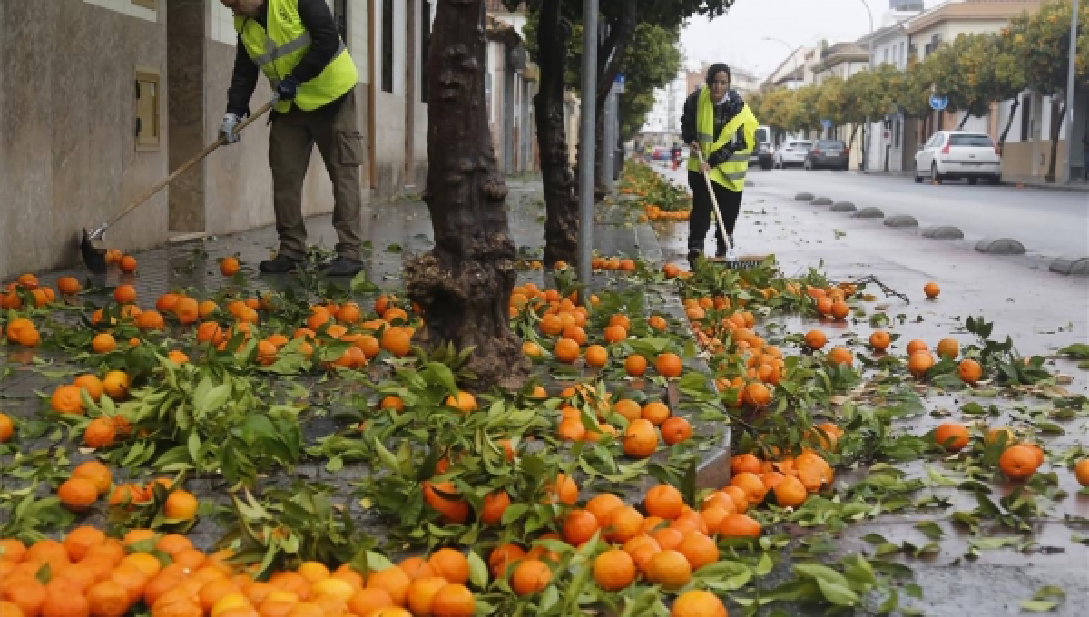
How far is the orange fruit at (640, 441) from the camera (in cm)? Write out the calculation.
Edge pixels: (640, 418), (640, 459)
True size ≈ 11.4 cm
Apparent size = 459 − 418 = 41 px
Focal length ≈ 1390 px
Depth = focal length × true size / apparent size = 1390 × 11.4 / 41 = 386.5 cm
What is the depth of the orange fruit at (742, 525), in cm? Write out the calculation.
Edge pixels: (717, 527), (761, 526)
True size ≈ 10.9 cm
Apparent size = √((761 − 717)² + (527 − 526)²) = 44 px
Depth = focal length × true size / apparent size = 1390 × 10.9 / 44 = 344.3 cm
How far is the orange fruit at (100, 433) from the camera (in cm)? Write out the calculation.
Edge pixels: (83, 433), (117, 432)
True size ≈ 9.3 cm
Apparent size = √((117 − 83)² + (433 − 432)²) = 34 px
Depth = focal length × true size / apparent size = 1390 × 9.3 / 34 = 380.2 cm
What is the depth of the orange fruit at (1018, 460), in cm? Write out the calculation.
Edge pixels: (999, 461), (1042, 461)
True size ≈ 13.1 cm
Apparent size = 1042 − 999 = 43 px
Depth = focal length × true size / apparent size = 1390 × 13.1 / 43 = 423.5 cm
